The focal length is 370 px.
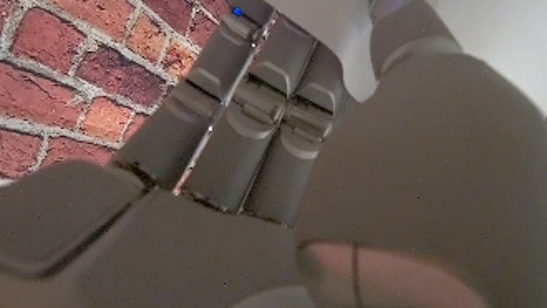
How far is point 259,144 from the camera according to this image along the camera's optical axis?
107 millimetres

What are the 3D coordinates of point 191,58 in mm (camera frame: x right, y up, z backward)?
(-159, 177, -747)

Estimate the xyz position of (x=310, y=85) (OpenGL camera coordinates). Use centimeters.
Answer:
(1.2, 2.0, -11.3)

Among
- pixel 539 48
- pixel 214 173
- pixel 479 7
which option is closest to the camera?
pixel 214 173

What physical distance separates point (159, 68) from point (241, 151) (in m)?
0.62

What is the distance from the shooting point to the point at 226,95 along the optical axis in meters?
0.11

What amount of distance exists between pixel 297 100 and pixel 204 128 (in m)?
0.03

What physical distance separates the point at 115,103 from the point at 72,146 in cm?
8.7

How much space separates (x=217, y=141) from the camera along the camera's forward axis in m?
0.10

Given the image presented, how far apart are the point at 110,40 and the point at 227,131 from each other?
0.54 m

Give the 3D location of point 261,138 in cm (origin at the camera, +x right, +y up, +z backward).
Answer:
(-0.3, 0.5, -10.7)

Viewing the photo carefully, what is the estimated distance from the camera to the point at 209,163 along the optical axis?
0.332ft

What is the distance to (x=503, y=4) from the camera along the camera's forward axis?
14.1 centimetres

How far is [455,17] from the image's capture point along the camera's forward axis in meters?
0.13

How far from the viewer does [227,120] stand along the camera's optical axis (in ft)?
0.35

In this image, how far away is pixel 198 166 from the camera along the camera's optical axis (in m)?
0.10

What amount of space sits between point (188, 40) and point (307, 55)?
2.147ft

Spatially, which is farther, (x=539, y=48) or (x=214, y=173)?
(x=539, y=48)

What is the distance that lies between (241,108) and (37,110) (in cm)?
50.1

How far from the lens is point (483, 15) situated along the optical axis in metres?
0.14

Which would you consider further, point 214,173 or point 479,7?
point 479,7

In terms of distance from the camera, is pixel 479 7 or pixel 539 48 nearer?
pixel 479 7

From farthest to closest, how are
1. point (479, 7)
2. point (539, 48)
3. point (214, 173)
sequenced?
point (539, 48) → point (479, 7) → point (214, 173)
